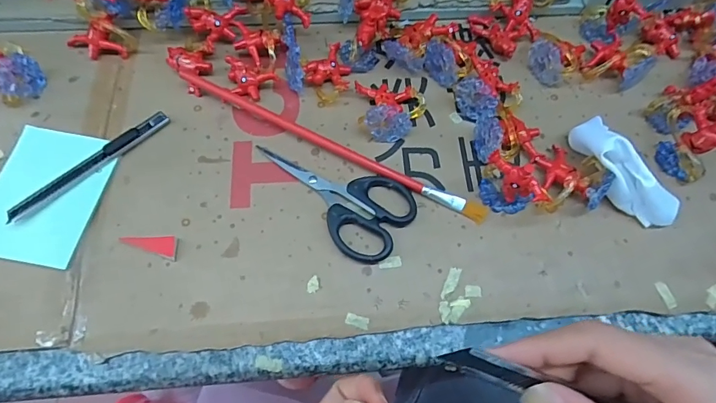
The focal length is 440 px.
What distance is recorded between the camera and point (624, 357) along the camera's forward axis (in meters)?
0.170

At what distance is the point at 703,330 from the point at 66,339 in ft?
1.400

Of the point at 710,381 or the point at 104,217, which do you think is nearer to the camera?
the point at 710,381

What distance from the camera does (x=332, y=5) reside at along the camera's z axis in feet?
1.285

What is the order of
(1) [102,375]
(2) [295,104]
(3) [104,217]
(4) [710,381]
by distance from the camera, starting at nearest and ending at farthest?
(4) [710,381] < (1) [102,375] < (3) [104,217] < (2) [295,104]

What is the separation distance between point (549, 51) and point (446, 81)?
8.7 centimetres

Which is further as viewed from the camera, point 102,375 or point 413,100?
point 413,100

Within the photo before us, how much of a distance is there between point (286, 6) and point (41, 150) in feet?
0.713

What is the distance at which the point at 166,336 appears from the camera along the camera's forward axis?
0.282 metres

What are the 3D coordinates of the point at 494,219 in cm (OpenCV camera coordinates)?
(10.1, 1.4, 32.3)

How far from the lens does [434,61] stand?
1.210ft

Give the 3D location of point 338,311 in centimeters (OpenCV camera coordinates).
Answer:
(-1.3, 7.4, 29.3)

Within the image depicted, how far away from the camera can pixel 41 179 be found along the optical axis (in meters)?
0.312

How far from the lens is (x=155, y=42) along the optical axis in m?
0.384

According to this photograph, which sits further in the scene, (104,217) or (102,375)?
(104,217)

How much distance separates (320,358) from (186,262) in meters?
0.113

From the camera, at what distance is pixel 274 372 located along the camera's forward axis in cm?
28.2

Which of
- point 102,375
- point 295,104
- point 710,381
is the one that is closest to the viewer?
point 710,381

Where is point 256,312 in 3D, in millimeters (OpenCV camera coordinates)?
(-67, 73, 290)

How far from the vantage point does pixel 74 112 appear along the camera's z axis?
0.350 metres

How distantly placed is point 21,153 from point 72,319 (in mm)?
136

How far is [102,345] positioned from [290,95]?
0.227 m

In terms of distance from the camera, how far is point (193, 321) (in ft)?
0.939
